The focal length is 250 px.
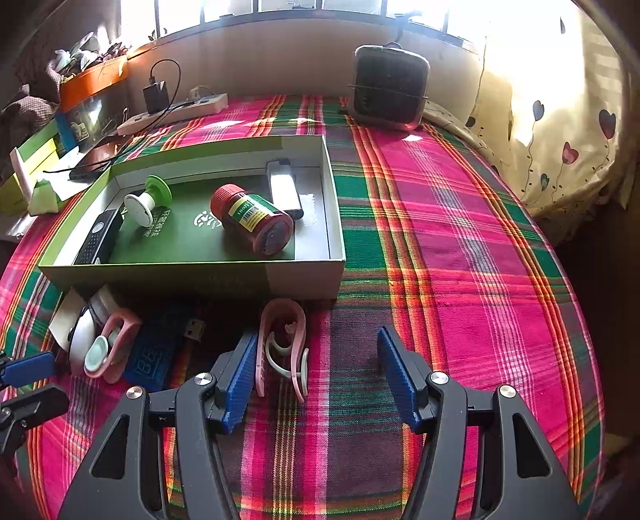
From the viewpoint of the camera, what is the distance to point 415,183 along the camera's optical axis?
228mm

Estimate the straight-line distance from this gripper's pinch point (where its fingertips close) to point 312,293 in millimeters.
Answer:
24

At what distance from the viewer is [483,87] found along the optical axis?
33.3cm

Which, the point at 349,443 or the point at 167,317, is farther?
the point at 167,317

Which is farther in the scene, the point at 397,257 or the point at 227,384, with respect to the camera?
the point at 397,257

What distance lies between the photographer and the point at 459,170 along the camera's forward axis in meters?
0.27

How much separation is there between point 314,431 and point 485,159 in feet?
1.58

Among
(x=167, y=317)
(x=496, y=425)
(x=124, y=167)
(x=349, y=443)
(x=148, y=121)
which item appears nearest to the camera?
(x=496, y=425)

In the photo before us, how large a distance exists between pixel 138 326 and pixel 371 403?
13.2 centimetres

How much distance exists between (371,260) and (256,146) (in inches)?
5.84

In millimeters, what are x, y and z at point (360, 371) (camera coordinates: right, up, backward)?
(21, -53, -117)

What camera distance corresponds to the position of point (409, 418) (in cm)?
6.8

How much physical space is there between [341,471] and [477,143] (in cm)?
51.8

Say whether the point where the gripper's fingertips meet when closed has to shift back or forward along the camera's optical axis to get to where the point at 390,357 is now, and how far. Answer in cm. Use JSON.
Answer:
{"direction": "back", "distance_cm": 3.2}

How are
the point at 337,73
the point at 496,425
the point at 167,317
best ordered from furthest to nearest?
the point at 337,73
the point at 167,317
the point at 496,425

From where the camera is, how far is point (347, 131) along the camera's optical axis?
0.30m

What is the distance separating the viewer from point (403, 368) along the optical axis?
0.08 m

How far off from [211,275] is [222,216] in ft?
0.17

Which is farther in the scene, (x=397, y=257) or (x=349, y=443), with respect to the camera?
(x=397, y=257)

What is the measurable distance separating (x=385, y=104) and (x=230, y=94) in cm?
39.3

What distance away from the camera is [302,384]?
0.11 m

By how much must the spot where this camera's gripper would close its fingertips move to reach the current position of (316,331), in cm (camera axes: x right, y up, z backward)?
(-0.2, 0.3, -0.1)

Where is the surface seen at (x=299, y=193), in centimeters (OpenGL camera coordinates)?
(-1.6, 6.3, -20.0)

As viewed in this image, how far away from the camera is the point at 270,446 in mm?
92

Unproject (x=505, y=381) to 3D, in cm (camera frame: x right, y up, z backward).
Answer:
(11.6, -7.0, -10.8)

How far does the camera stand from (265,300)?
138 millimetres

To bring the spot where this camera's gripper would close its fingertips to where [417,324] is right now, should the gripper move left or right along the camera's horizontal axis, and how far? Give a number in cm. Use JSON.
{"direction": "right", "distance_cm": 5.7}
